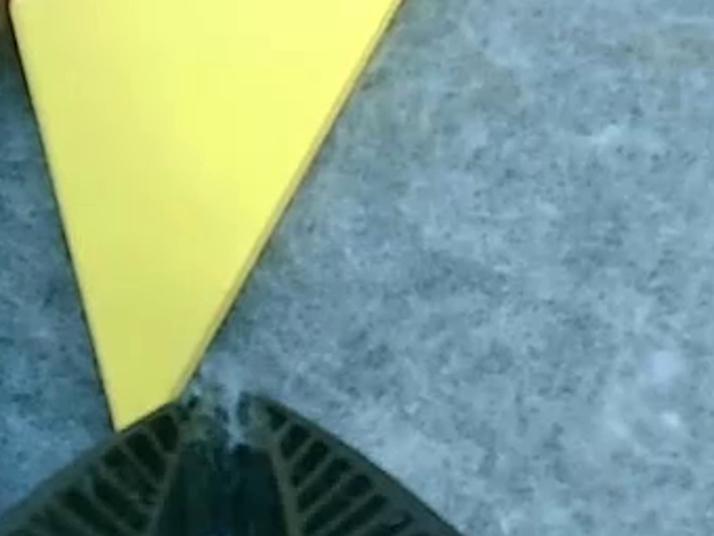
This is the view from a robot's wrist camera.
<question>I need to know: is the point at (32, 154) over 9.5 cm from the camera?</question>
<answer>yep</answer>
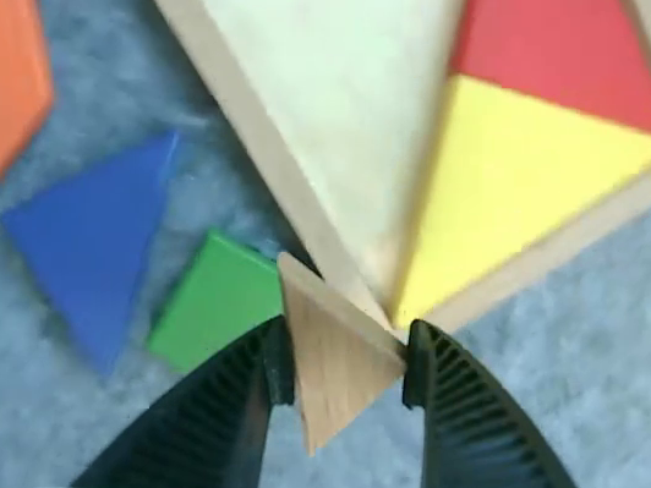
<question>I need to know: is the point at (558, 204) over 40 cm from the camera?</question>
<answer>nope</answer>
